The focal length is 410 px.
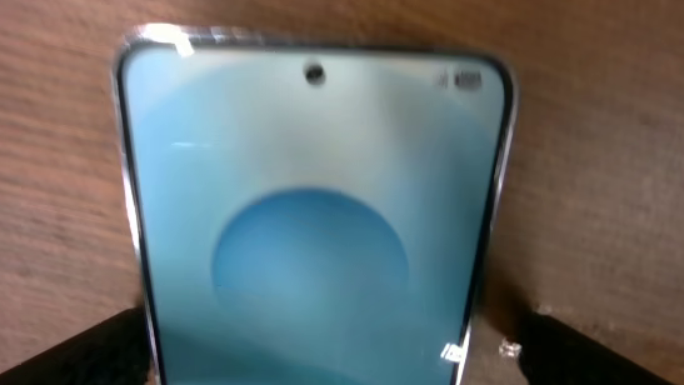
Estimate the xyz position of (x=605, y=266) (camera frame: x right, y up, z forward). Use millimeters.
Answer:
(61, -17, 93)

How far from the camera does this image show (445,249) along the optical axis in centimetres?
8.2

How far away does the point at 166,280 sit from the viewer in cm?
8.2

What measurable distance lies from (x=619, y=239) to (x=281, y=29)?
85 mm

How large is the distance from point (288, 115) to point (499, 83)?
3.8 centimetres

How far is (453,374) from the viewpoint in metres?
0.10

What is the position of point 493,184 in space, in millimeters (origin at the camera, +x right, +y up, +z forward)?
(30, 2, 79)

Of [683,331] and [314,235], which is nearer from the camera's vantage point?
[314,235]

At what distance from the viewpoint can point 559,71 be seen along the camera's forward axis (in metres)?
0.08

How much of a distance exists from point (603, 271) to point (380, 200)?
0.06m

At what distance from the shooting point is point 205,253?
0.08m

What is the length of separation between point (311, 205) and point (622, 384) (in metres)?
0.06

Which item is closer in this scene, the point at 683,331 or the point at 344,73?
the point at 344,73

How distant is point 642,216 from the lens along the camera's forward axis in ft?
0.29

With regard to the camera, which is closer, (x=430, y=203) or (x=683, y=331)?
(x=430, y=203)

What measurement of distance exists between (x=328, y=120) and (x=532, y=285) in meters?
0.06

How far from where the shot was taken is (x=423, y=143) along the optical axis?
0.07 meters

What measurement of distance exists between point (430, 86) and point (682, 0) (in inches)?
1.96

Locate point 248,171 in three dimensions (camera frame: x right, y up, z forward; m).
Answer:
(-0.017, 0.004, 0.074)

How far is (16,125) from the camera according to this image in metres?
0.08

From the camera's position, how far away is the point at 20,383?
6.0cm
